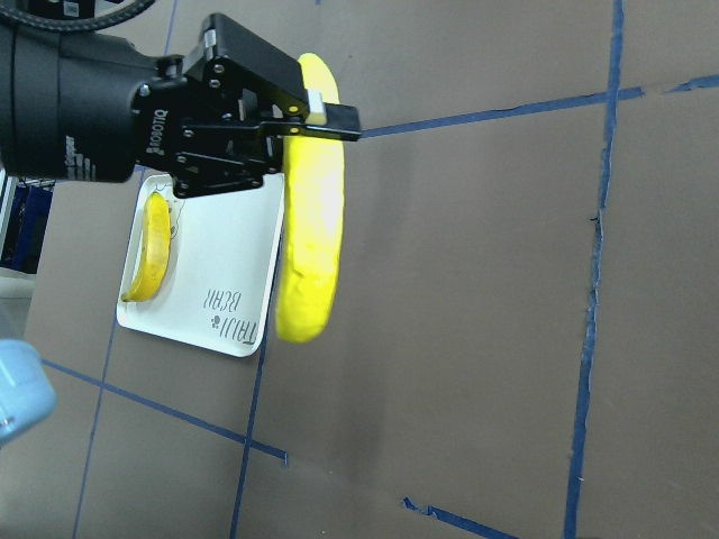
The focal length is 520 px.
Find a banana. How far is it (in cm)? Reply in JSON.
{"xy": [155, 213], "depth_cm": 84.7}
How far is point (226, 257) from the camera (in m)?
0.76
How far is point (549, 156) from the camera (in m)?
0.49
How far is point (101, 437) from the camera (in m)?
0.89
